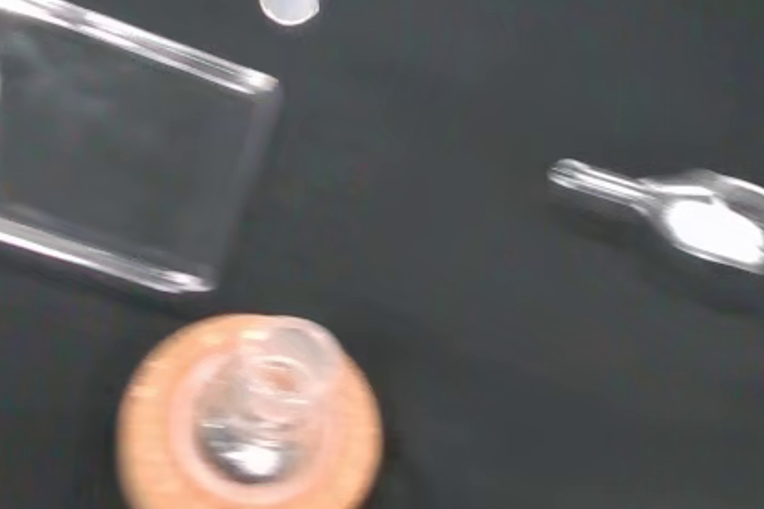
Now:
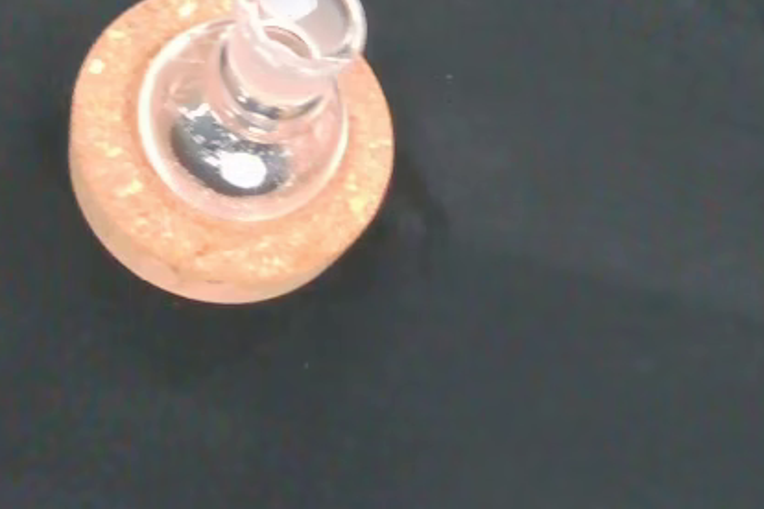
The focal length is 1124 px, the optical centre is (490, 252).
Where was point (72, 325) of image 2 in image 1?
out of view
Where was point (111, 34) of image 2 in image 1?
[152, 364]
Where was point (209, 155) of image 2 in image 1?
[231, 455]
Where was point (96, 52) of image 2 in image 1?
[139, 380]
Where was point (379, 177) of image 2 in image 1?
[367, 460]
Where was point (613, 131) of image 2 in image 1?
[567, 398]
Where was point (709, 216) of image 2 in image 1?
[655, 464]
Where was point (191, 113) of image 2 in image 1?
[216, 423]
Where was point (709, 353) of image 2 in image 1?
out of view
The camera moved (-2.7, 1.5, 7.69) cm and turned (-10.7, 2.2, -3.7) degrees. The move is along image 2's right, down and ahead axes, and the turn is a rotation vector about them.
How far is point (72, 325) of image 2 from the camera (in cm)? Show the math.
In image 1: out of view, so can't triangulate
Depth by eye ≈ 28.2 cm
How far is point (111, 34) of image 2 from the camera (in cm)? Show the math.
In image 1: (152, 364)
Lens distortion: small
Corrected for the turn = (152, 364) rotated by (10.7, -2.2, 3.7) degrees = (104, 130)
Disparity in y = 130 − 34 = 96 px
Pixels from centre = 130 − 252 = -122 px
Depth = (focal length × move down − pixels from centre × move ahead) / disparity = (1124 × 1.5 − (-122) × 7.69) / 96 = (1686 − (-938.18)) / 96 = 2624.18 / 96 = 27.3 cm
